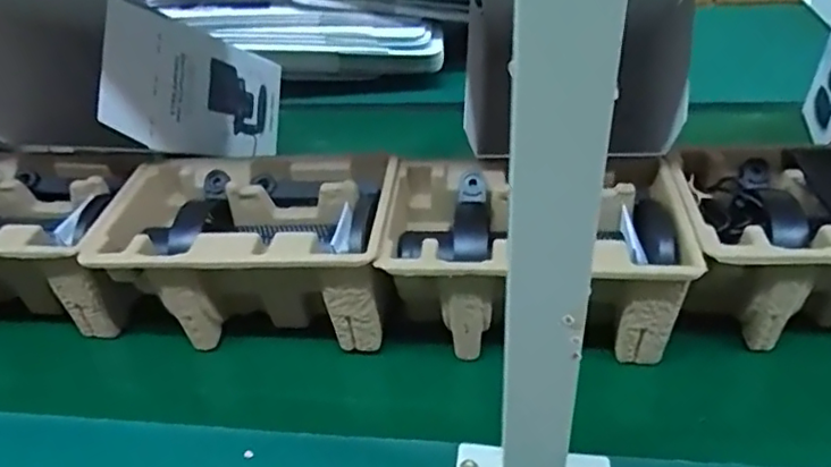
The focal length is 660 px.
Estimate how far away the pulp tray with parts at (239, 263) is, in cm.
55.3
